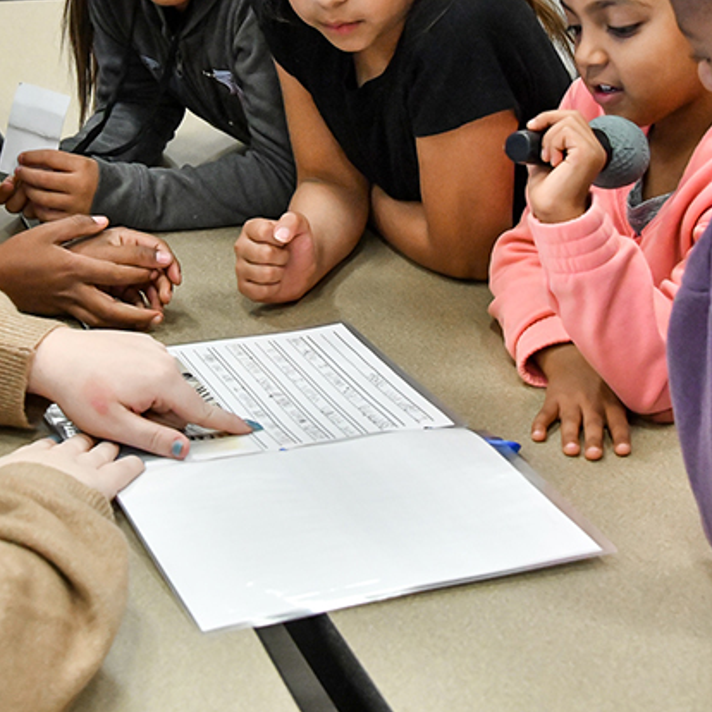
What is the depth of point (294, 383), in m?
1.254
